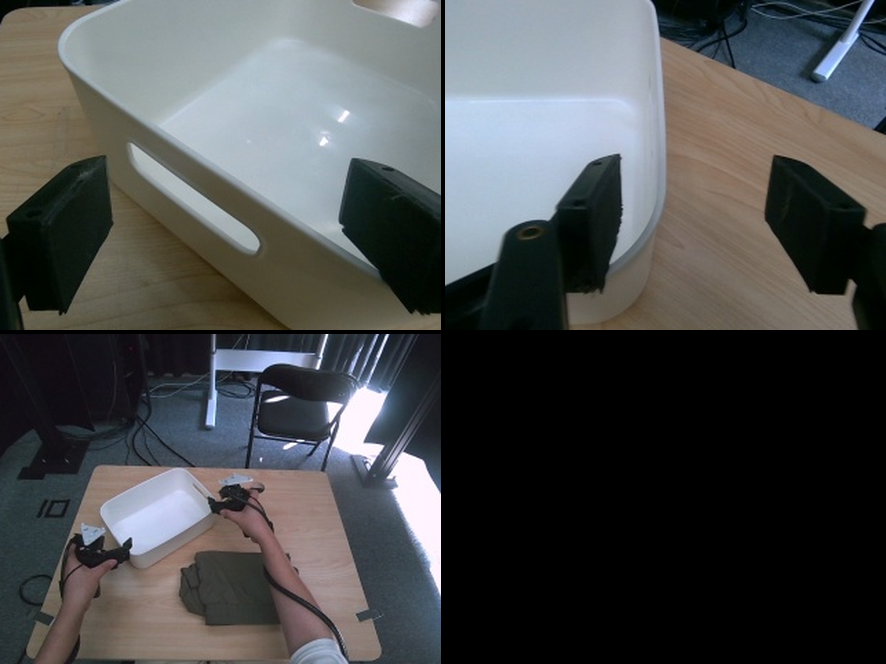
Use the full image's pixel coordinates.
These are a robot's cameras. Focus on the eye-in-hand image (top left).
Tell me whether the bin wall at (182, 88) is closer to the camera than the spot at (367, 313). nope
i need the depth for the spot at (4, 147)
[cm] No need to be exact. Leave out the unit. 21
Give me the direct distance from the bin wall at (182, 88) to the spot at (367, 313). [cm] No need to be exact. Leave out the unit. 20
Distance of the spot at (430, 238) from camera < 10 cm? yep
